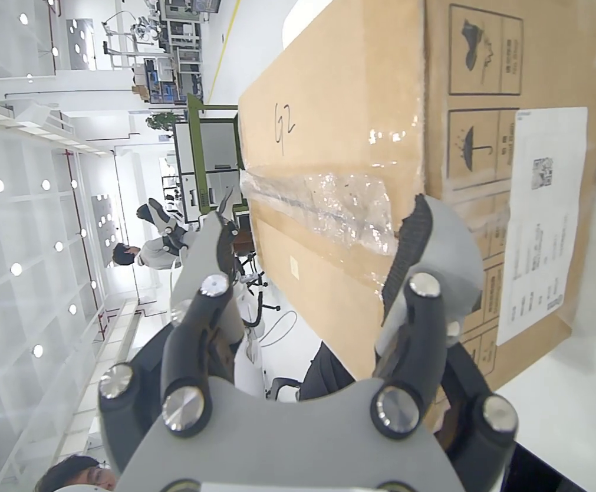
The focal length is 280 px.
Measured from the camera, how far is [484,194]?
0.13m

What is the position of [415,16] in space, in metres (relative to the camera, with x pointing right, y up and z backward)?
(0.046, 0.090, -0.099)

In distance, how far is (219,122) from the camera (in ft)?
5.49

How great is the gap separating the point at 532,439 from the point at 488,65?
0.33m

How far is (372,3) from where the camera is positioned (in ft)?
0.38

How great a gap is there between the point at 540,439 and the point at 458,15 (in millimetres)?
347

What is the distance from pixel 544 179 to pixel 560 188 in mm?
19

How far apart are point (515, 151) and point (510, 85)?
0.104 feet

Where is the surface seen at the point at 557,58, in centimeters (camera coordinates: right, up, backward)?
(13.6, 9.7, -12.7)

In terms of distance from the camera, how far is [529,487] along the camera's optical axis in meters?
0.56

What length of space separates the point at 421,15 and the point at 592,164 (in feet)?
0.52

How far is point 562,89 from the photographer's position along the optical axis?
0.441ft

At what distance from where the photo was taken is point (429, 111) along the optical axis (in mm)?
111

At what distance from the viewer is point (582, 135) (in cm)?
15.1

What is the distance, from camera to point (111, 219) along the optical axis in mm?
5260

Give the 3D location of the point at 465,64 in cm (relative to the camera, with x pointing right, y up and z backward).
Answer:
(7.0, 7.6, -10.8)

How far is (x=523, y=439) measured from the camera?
26.9 centimetres

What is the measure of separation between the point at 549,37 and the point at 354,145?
0.12 meters
